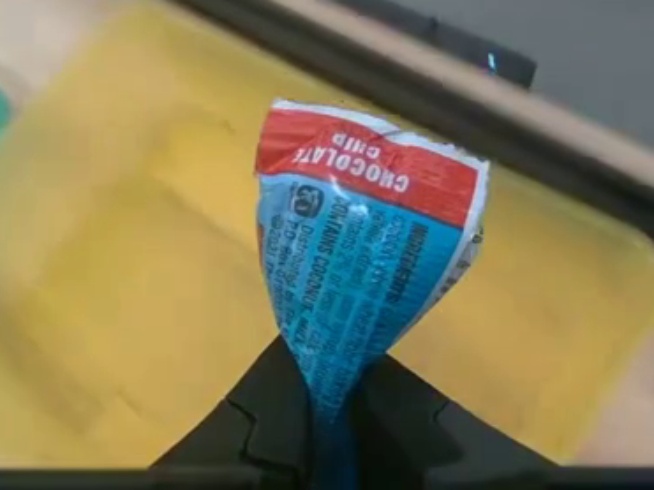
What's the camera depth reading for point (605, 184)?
roughly 253 mm
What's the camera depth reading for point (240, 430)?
roughly 65 mm
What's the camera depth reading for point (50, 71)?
roughly 338 mm
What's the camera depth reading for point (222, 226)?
roughly 279 mm
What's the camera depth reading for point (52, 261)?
roughly 286 mm
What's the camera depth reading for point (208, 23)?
roughly 325 mm
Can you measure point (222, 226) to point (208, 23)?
roughly 128 mm
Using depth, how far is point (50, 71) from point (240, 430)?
roughly 343 mm
